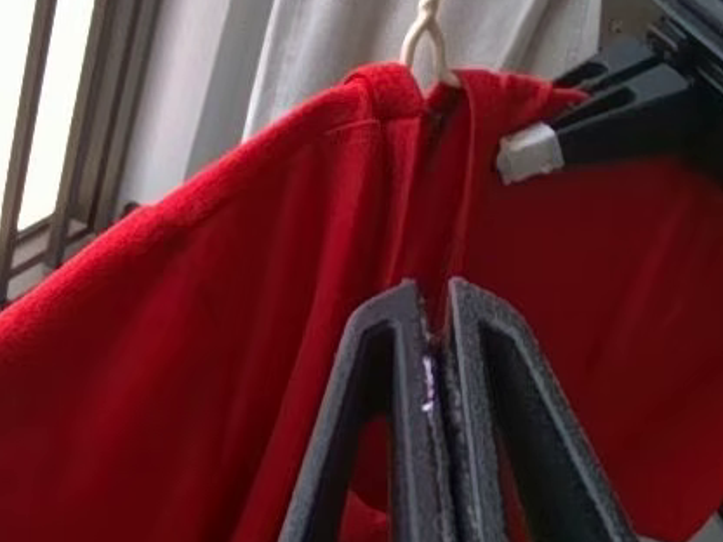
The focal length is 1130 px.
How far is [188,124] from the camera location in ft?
5.549

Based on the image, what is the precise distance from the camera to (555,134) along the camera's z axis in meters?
0.422

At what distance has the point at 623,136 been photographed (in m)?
0.433

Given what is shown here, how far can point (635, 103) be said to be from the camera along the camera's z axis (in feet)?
1.429

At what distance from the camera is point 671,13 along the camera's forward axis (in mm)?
450

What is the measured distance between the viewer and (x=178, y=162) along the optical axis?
171.9 cm

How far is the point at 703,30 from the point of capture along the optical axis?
0.443 meters

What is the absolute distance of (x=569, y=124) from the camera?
42.7cm
